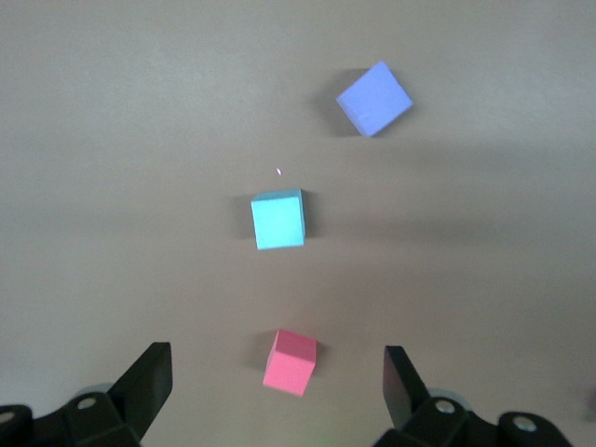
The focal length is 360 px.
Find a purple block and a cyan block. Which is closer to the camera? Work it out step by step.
Purple block: pixel (374, 99), depth ≈ 40.5 cm
Cyan block: pixel (278, 220), depth ≈ 44.9 cm
Comparison: 40.5 < 44.9
Closer to the camera: purple block
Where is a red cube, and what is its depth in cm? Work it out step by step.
Position in the image: (291, 361)
Edges: (282, 390), (300, 335)
Apparent size = √((300 - 282)² + (390 - 335)²) = 58 px
Actual size ≈ 8.2 cm
Depth = focal length × actual size / apparent size = 360 × 8.2 / 58 = 50.9 cm
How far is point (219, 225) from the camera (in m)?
0.515
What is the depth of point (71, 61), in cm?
45.7
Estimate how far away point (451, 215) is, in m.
0.500
